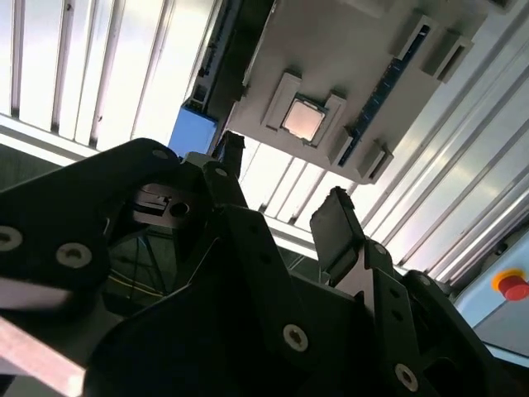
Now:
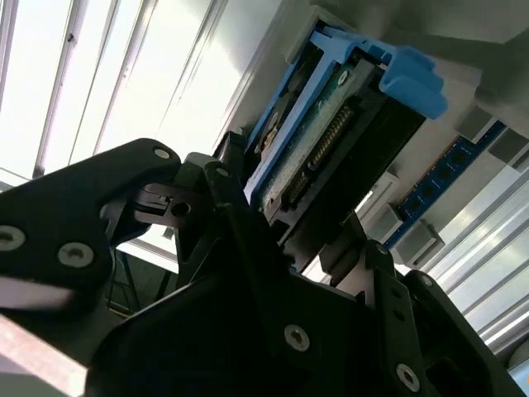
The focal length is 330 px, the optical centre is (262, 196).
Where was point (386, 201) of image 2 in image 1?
[338, 123]
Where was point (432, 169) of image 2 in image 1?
[375, 90]
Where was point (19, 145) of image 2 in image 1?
[37, 104]
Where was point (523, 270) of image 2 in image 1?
[477, 184]
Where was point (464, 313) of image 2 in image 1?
[431, 231]
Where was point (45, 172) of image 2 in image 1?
[59, 126]
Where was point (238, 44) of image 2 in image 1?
out of view
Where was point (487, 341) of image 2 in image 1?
[457, 258]
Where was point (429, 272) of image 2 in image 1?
[392, 192]
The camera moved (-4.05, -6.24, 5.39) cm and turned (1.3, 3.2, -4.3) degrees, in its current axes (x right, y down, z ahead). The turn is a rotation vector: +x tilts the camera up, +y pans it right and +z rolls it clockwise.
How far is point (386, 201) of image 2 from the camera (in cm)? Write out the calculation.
In image 1: (338, 123)
Lens distortion: small
Without the rotation = (338, 123) rotated by (-1.3, -3.2, 4.3) degrees = (323, 137)
Disparity in y = 137 - 201 = -64 px
Pixels from centre = 137 - 196 = -59 px
Depth = (focal length * move down - pixels from centre * move ahead) / disparity = (330 * (-6.24) - (-59) * 5.39) / (-64) = (-2059.2 - (-318.01)) / (-64) = -1741.19 / (-64) = 27.2 cm
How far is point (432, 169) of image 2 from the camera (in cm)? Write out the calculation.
In image 1: (375, 90)
Lens distortion: small
Without the rotation = (375, 90) rotated by (-1.3, -3.2, 4.3) degrees = (361, 108)
Disparity in x = 361 - 432 = -71 px
Pixels from centre = 361 - 262 = 99 px
Depth = (focal length * move right - pixels from centre * move ahead) / disparity = (330 * (-4.05) - 99 * 5.39) / (-71) = (-1336.5 - 533.61) / (-71) = -1870.11 / (-71) = 26.3 cm
